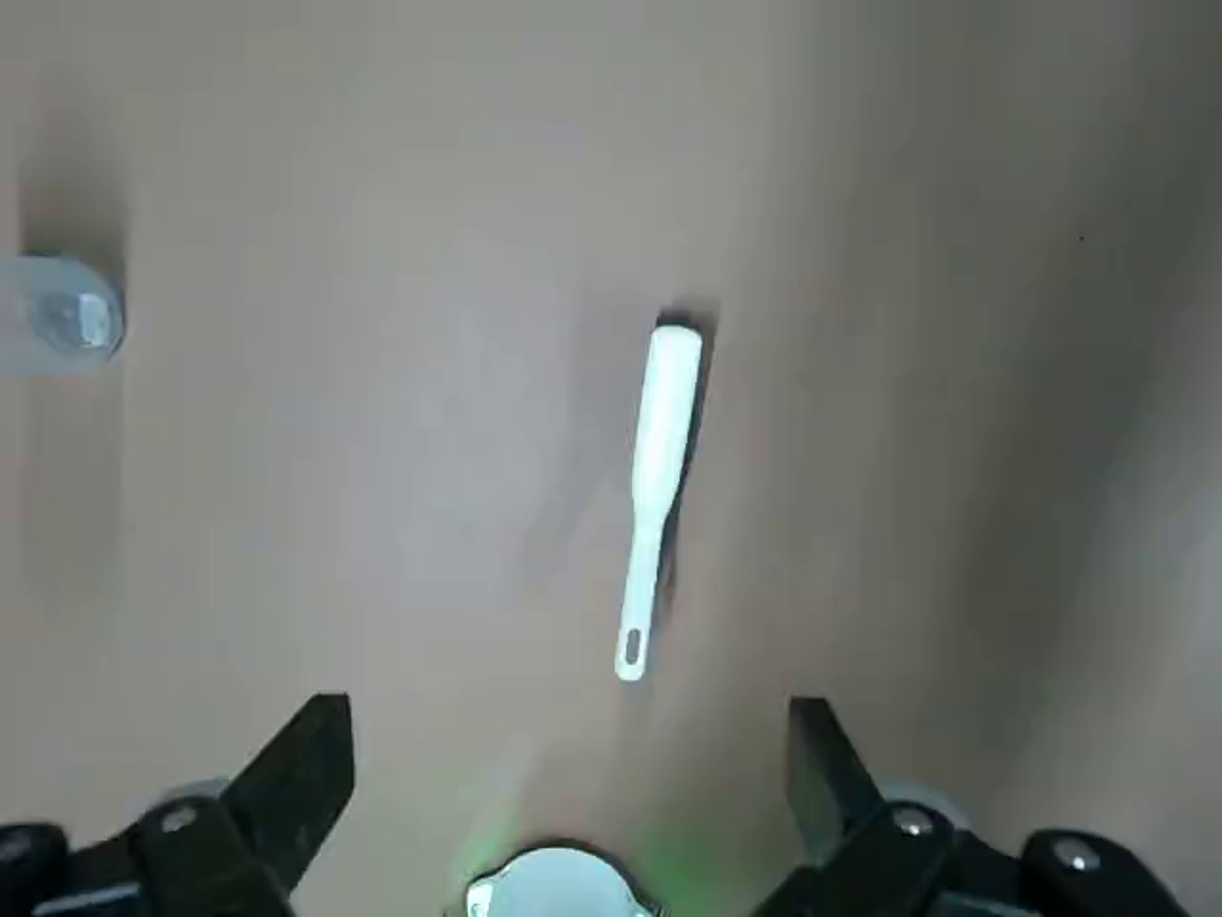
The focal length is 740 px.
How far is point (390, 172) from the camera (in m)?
0.580
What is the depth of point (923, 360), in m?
0.595
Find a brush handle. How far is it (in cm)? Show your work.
Pixel: (646, 533)
Opposite edges: (627, 681), (650, 520)
Apparent size = √((650 − 627)² + (681 − 520)²) = 163 px
Physical size ≈ 12.6 cm
Depth = focal length × physical size / apparent size = 740 × 12.6 / 163 = 57.2 cm
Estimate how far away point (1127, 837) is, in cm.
68.9
